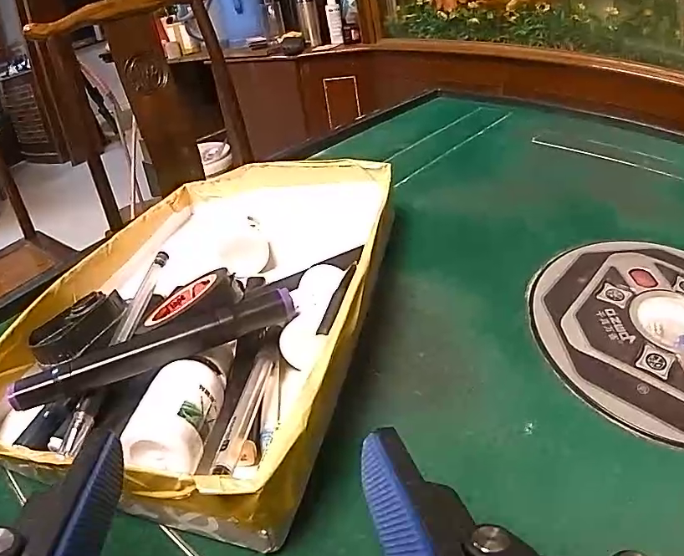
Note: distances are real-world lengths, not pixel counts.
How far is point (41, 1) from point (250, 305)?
390.3 cm

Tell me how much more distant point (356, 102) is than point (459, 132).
99.0 cm

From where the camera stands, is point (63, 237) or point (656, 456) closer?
point (656, 456)

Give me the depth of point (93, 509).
8.3 cm

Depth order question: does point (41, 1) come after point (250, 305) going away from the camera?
yes

